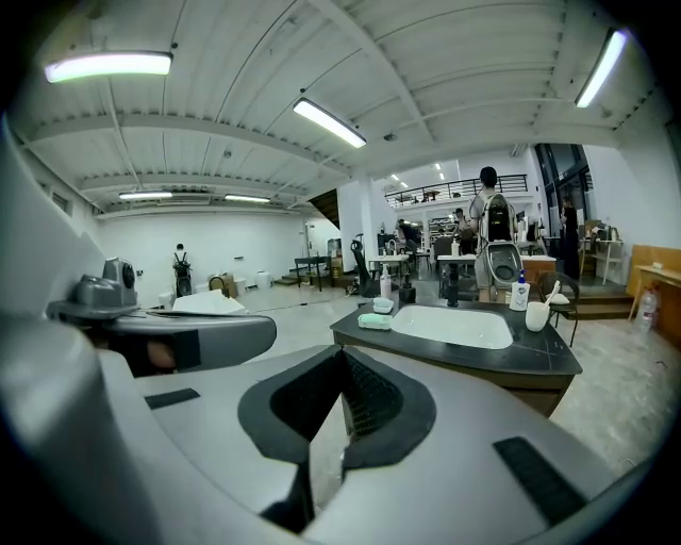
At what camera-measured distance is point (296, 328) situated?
212.5 cm

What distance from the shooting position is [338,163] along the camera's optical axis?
318.1 cm

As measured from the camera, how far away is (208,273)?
12.757 ft

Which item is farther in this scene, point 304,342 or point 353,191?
point 353,191

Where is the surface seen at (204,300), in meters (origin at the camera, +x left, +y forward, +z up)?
(1.806, 1.717, -0.445)

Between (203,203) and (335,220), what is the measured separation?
402.2cm

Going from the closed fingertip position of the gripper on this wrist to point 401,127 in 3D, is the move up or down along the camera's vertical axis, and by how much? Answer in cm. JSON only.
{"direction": "up", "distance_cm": 205.1}

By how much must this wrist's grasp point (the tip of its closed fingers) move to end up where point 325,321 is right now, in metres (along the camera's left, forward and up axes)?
(0.249, 2.173, -0.754)

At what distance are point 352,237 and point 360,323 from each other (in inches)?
146.72

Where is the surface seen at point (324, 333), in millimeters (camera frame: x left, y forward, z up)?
(236, 1951, -849)

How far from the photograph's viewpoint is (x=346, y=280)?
4.004 m

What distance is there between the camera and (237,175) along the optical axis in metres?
2.949

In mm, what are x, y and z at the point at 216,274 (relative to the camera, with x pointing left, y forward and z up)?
(3724, 4062, -216)

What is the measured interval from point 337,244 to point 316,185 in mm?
1940

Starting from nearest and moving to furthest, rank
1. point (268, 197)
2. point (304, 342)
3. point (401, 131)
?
point (304, 342), point (401, 131), point (268, 197)

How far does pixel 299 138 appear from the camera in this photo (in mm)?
2195

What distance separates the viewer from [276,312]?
2765 millimetres

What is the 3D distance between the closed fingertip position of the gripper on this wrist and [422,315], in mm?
730

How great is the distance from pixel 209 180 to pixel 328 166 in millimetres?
2612

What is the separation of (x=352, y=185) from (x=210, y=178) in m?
3.426

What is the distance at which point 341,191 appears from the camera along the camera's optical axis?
3967 mm

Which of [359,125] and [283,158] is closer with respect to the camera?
[359,125]

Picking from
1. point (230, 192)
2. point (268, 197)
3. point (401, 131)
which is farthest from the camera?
point (268, 197)

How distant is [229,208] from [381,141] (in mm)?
4366

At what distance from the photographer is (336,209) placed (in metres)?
5.125

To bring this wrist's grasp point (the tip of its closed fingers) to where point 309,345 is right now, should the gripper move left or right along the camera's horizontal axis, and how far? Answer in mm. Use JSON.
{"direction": "left", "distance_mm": 373}

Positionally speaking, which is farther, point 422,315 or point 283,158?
point 283,158
